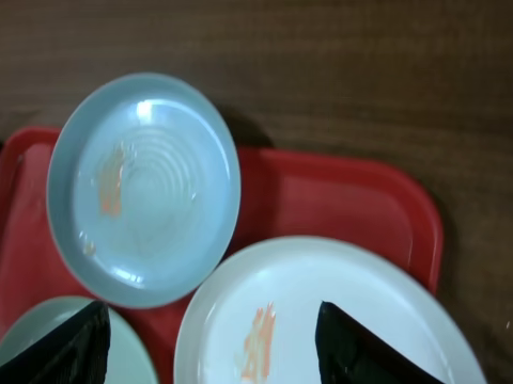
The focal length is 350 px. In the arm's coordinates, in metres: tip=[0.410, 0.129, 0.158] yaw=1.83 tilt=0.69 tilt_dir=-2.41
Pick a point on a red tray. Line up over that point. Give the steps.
Red tray: at (350, 201)
Spot straight below the gripper: (292, 279)
Gap right in the image ≈ 0.039 m
Gap up in the image ≈ 0.054 m
Image right, in the arm's axes = (cos(yaw), sin(yaw)) = (cos(1.83), sin(1.83)) = (-0.256, 0.967)
Image up, in the arm's axes = (-sin(yaw), cos(yaw)) = (-0.967, -0.256)
Move = gap right × image right + gap up × image up = 0.039 × (-0.256, 0.967) + 0.054 × (-0.967, -0.256) = (-0.062, 0.024) m
New position = tip + move = (0.410, 0.129) + (-0.062, 0.024) = (0.348, 0.153) m
Length of the move = √((-0.062)² + 0.024²) = 0.066 m
Lined up to begin with (within 0.02 m)? 0.066 ≥ 0.02, so no
